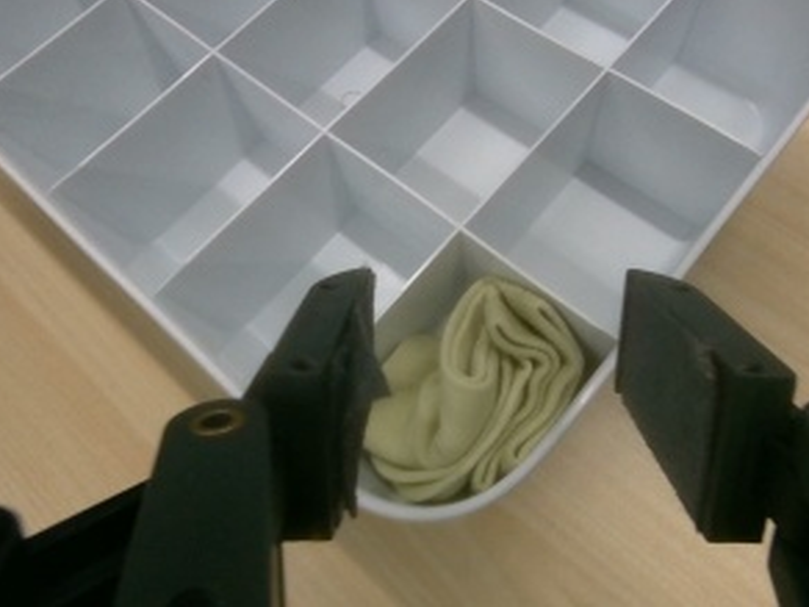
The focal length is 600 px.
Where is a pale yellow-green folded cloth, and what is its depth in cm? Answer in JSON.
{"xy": [486, 389], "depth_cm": 16.9}
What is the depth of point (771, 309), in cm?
22.6
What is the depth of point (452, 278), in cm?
20.7
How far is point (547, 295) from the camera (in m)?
0.179
